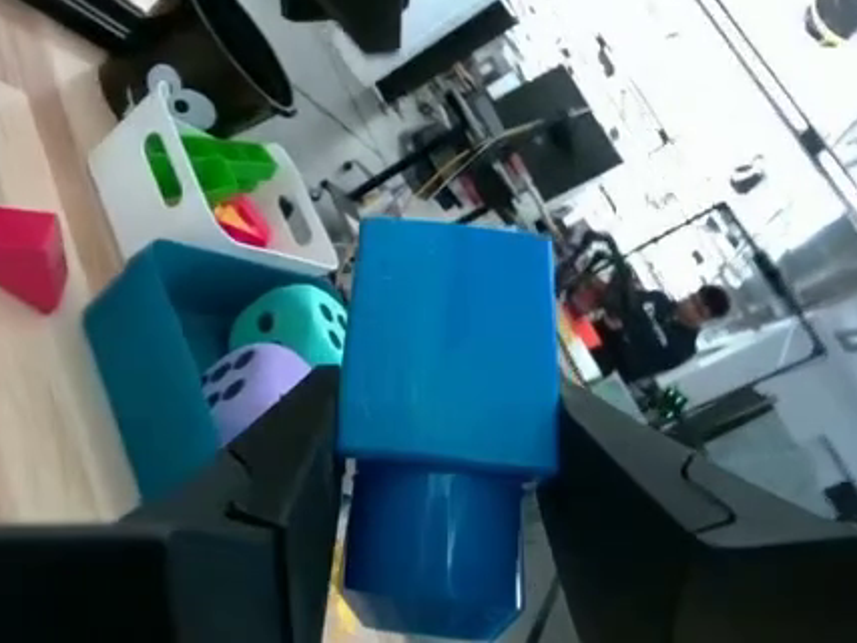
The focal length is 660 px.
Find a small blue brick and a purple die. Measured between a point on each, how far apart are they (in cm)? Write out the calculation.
Small blue brick: at (448, 382), depth: about 9.3 cm
Purple die: at (261, 370), depth: about 38.8 cm
Offset across the image: about 8.6 cm
Depth offset = 38.8 - 9.3 = 29.5 cm
Distance = sqrt(offset across the image^2 + depth offset^2) = sqrt(8.6^2 + 29.5^2) = 30.7 cm
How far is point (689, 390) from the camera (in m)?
3.85
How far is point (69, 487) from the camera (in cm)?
32.6
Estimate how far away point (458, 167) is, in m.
3.54
